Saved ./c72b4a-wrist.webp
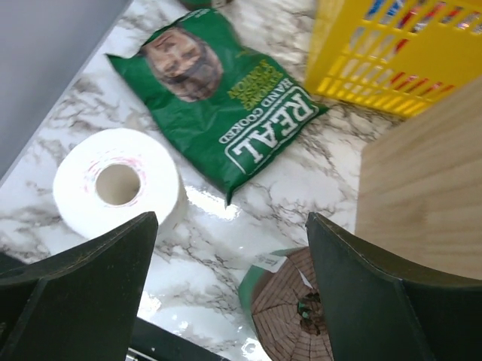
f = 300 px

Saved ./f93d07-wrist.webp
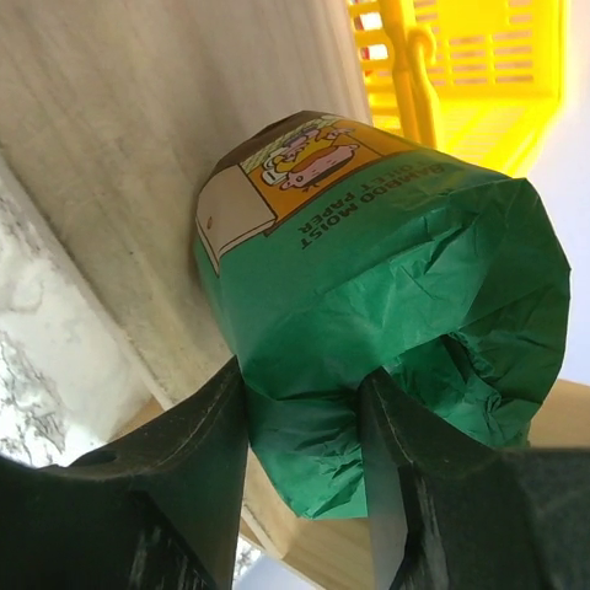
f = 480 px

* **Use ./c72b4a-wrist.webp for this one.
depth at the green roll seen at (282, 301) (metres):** 0.266
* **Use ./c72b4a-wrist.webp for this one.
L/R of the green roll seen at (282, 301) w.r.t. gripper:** right
